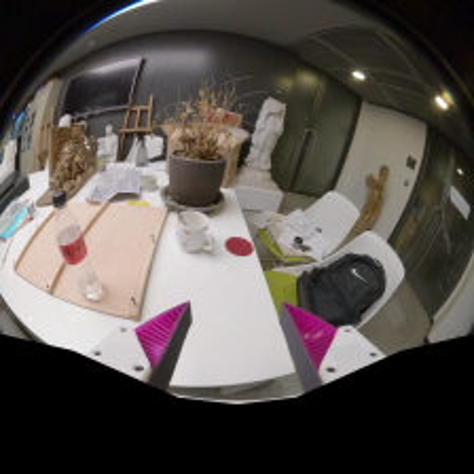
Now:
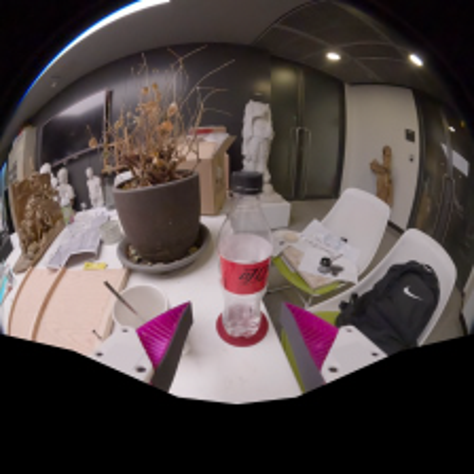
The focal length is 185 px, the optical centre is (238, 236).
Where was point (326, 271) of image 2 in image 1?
[298, 247]
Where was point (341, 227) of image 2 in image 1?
[318, 220]
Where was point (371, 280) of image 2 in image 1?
[329, 260]
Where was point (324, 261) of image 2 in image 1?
[297, 239]
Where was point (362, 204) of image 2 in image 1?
[339, 206]
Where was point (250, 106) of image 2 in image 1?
[268, 102]
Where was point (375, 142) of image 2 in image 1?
[376, 160]
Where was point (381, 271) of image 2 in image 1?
[339, 255]
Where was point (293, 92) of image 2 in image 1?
[311, 95]
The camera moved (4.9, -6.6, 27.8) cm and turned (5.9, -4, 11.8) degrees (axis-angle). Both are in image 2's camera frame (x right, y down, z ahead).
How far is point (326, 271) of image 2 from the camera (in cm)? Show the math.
Same point in image 1: (298, 247)
Lens distortion: too large to triangulate
Depth by eye: about 76.9 cm
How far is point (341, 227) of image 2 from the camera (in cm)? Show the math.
Same point in image 1: (318, 220)
Lens distortion: too large to triangulate
Depth by eye: about 101.1 cm
